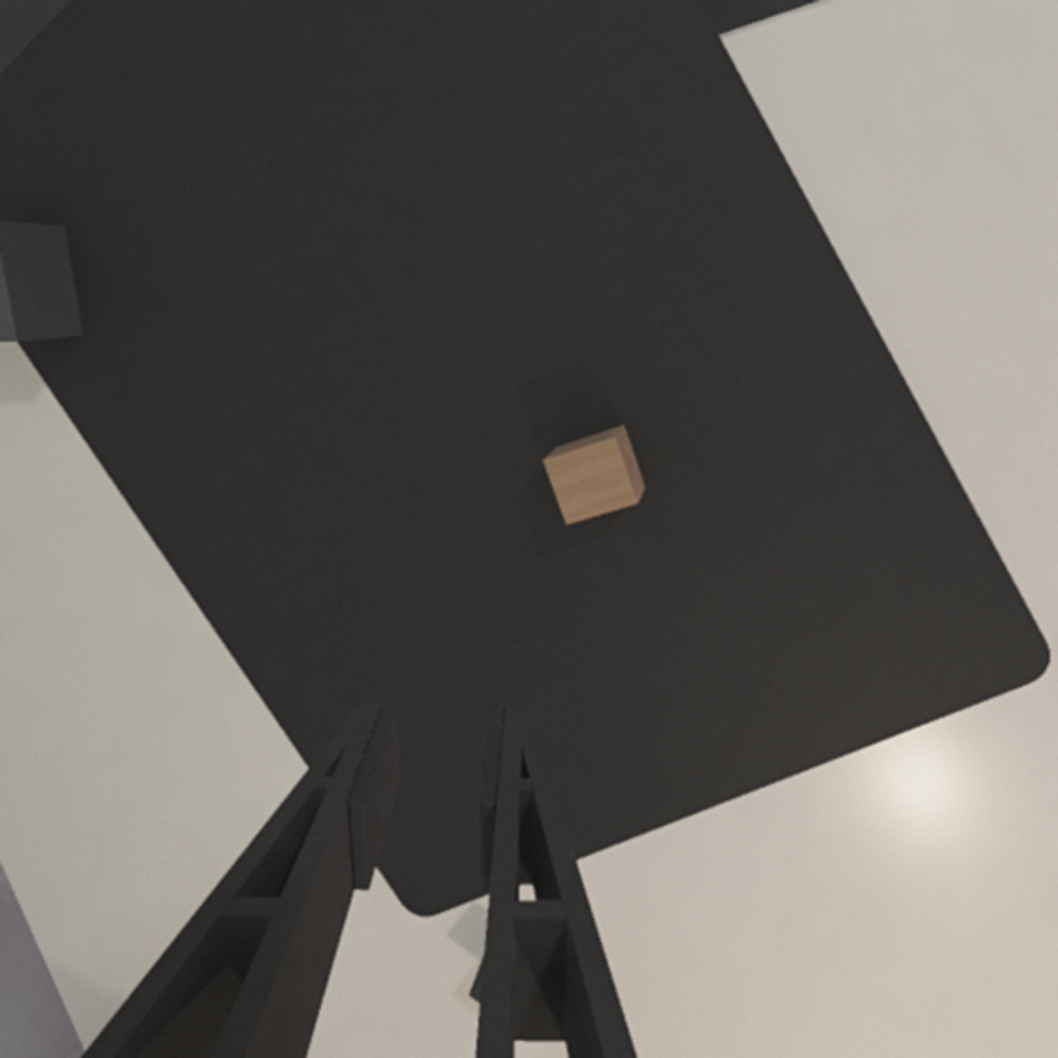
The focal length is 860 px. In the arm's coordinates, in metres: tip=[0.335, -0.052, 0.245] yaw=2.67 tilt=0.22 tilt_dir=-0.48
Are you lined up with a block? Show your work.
Block: pixel (596, 475)
Where the gripper would land: (621, 461)
Gap right in the picture ≈ -0.011 m
Gap up in the picture ≈ -0.007 m
Picture right, in the arm's axes = (cos(yaw), sin(yaw)) = (cos(2.67), sin(2.67)) = (-0.891, 0.454)
Picture up, in the arm's axes = (-sin(yaw), cos(yaw)) = (-0.454, -0.891)
Move = gap right × picture right + gap up × picture up = -0.011 × (-0.891, 0.454) + (-0.007) × (-0.454, -0.891) = (0.013, 0.001) m
New position = tip + move = (0.335, -0.052) + (0.013, 0.001) = (0.348, -0.051) m
Distance to move = √(0.013² + 0.001²) = 0.013 m
Lined up (within 0.02 m)? 0.013 < 0.02, so yes
